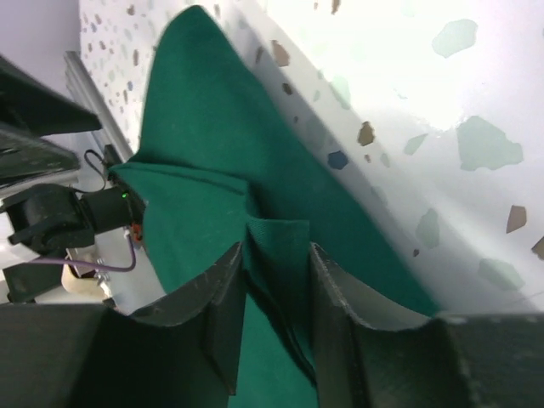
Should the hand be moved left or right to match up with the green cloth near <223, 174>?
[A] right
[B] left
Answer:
[B]
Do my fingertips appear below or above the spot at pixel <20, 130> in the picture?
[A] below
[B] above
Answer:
[A]
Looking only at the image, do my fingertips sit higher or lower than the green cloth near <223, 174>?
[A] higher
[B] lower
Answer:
[B]
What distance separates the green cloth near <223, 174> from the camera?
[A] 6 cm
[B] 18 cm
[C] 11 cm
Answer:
[B]
